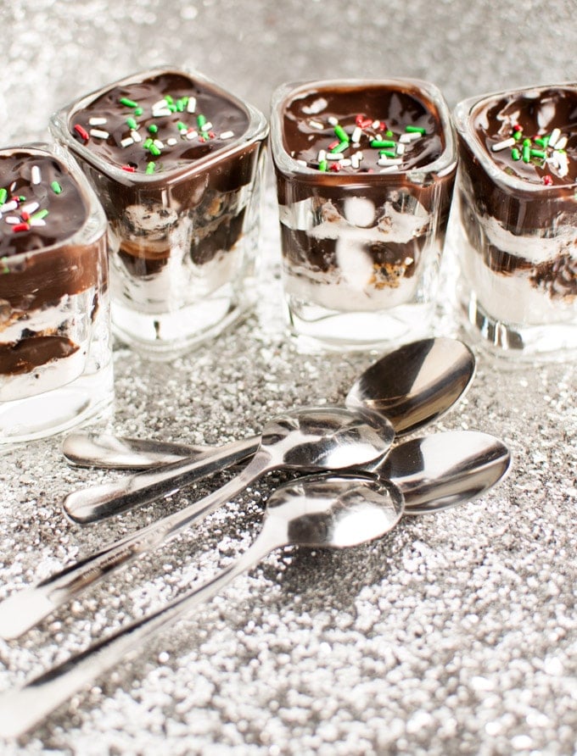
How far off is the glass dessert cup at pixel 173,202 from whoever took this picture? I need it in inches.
13.8
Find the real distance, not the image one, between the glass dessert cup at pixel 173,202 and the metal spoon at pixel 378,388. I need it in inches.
2.8
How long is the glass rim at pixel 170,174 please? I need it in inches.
2.2
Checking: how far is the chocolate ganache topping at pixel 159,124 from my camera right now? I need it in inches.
14.5
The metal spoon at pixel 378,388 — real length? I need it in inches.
4.4
